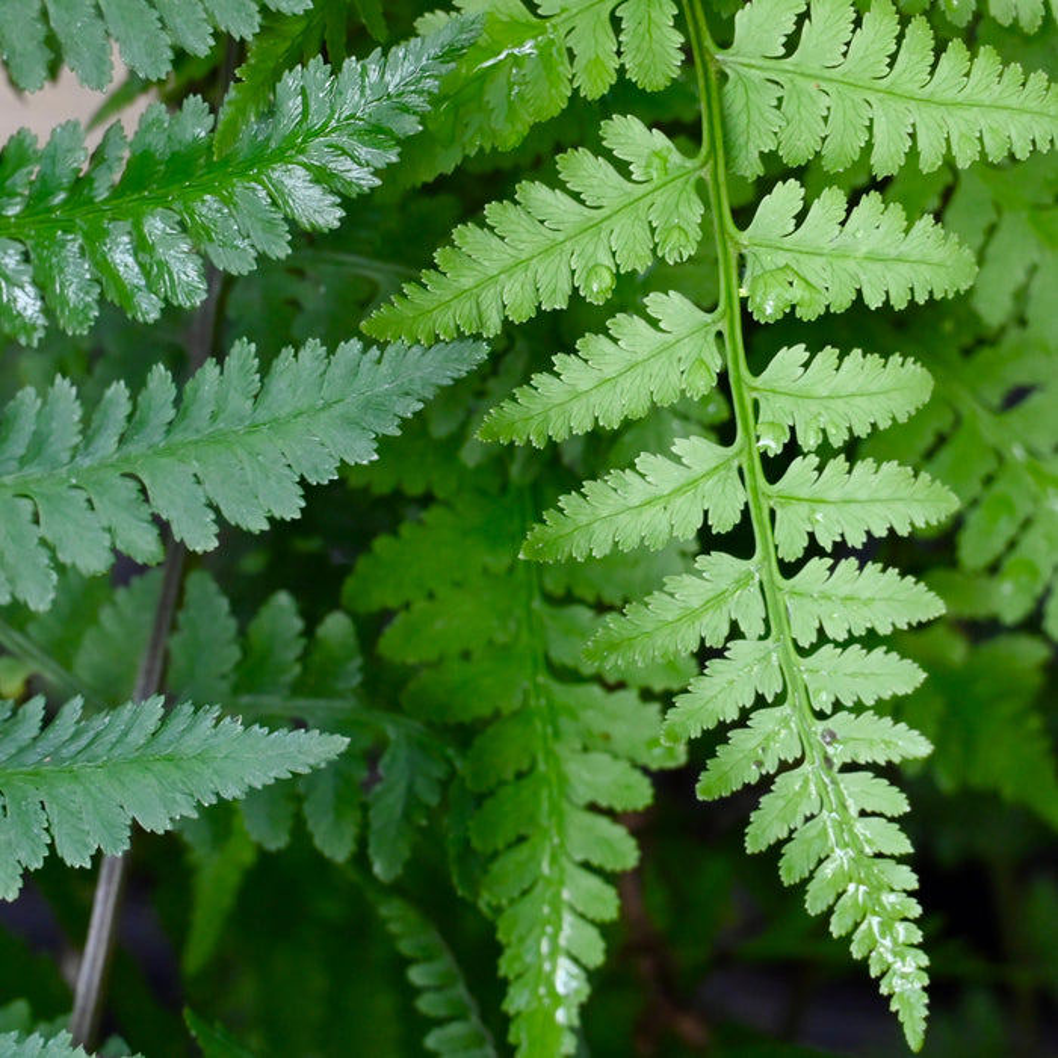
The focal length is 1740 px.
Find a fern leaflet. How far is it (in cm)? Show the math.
Position in the image: (558, 241)
Endpoints: (374, 334), (697, 165)
Apparent size = √((697 − 374)² + (334 − 165)²) = 365 px
Actual size ≈ 5.2 cm
Distance = focal length × actual size / apparent size = 1740 × 5.2 / 365 = 24.8 cm
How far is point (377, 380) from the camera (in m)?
0.243
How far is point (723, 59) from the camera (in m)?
0.252
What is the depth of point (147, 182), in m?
0.247
